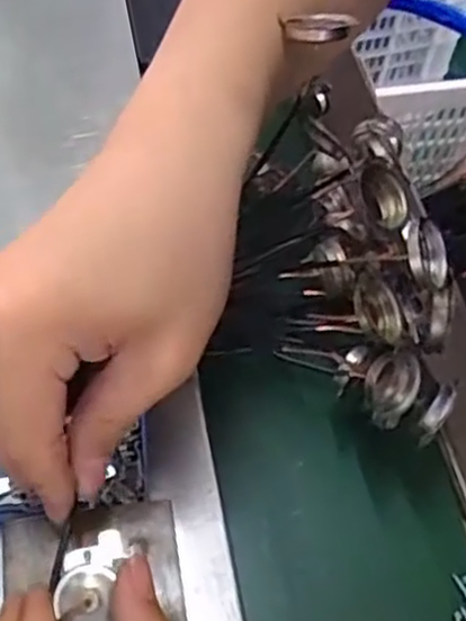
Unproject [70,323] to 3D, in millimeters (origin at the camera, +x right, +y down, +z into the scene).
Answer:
(-49, 4, 233)

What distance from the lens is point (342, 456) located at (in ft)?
1.223

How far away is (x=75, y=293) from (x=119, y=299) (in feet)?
0.048

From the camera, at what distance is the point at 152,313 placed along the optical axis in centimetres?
24.9

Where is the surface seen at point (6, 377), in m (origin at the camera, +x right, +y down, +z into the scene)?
(-0.069, 0.020, 0.231)

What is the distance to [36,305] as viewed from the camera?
22.7 centimetres

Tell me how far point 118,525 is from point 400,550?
0.411 feet

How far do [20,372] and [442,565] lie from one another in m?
0.207

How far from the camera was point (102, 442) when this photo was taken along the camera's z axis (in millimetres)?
272

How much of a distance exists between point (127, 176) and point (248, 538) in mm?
173

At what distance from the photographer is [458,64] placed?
1.457 metres

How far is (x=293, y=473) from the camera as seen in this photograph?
367 mm

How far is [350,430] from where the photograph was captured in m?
0.379

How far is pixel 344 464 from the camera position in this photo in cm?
37.1

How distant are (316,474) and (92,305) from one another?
0.170 meters

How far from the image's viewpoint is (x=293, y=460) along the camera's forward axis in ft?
1.217

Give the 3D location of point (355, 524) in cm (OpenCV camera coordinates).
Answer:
(5.1, 9.1, 35.5)
